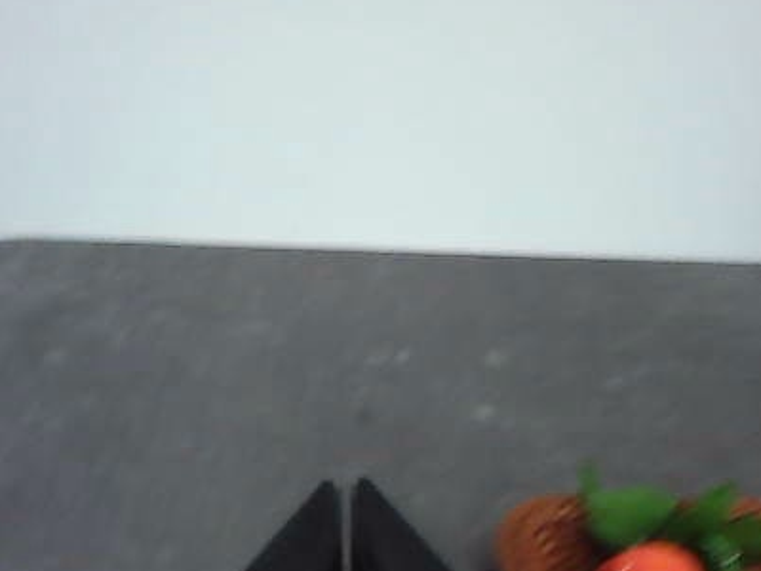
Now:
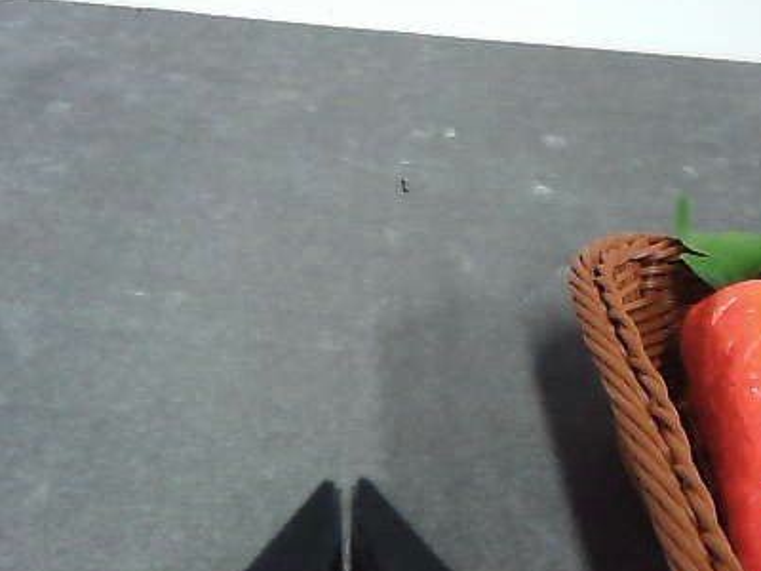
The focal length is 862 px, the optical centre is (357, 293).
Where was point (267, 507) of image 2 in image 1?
out of view
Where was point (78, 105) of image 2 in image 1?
[72, 352]
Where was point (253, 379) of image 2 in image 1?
out of view
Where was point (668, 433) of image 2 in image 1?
out of view
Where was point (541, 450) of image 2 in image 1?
out of view
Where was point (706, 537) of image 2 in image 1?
out of view
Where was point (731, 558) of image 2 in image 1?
out of view
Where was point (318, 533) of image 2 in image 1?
on the gripper
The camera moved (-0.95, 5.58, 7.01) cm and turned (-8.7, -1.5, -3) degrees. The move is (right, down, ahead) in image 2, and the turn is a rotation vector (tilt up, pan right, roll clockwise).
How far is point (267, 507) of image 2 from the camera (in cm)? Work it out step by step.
In image 1: out of view, so can't triangulate
Depth: about 28.0 cm
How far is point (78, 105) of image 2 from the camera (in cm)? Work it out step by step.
In image 1: (72, 352)
Lens distortion: small
Without the rotation = (72, 352) rotated by (8.7, 1.5, 3) degrees = (97, 207)
Shift in y = 207 - 105 = 102 px
Pixels from centre = 207 - 293 = -86 px
Depth = (focal length * move down - pixels from centre * move ahead) / shift = (862 * 5.58 - (-86) * 7.01) / 102 = (4809.96 - (-602.86)) / 102 = 5412.82 / 102 = 53.1 cm
